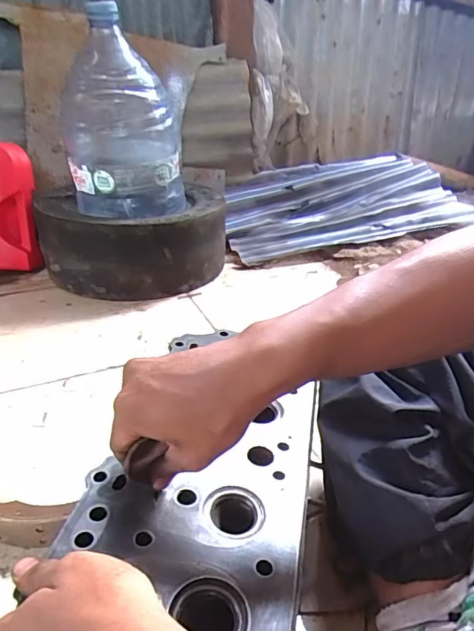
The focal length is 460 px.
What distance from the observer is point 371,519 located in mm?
353

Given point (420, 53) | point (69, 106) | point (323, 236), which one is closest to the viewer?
point (69, 106)

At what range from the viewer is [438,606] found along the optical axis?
32.3 centimetres

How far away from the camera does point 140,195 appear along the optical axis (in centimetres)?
102.7

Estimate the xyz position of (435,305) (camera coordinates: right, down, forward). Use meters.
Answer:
(0.140, -0.007, 0.319)

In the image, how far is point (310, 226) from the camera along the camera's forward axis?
1425mm

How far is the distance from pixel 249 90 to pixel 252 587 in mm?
1421

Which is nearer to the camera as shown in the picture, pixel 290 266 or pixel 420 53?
pixel 290 266

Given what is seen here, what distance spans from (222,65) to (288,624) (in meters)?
1.369

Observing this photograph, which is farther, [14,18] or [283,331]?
[14,18]

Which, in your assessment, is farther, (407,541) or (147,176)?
(147,176)

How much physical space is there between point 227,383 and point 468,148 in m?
2.212

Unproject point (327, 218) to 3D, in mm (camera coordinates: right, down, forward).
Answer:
(288, -305, 1478)

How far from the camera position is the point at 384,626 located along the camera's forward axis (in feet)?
1.140

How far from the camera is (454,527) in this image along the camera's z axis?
33.4cm

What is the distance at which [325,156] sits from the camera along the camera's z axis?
1826 millimetres

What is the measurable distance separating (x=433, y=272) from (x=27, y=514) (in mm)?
464

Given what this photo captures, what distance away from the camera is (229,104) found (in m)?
1.404

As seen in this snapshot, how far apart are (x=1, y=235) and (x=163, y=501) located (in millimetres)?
933

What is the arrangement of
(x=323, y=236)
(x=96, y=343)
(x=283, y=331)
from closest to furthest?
(x=283, y=331) < (x=96, y=343) < (x=323, y=236)

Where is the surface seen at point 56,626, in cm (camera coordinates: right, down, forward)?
(-8.6, 14.8, 21.4)

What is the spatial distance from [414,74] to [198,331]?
1488mm

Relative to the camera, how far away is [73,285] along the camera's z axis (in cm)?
102.4
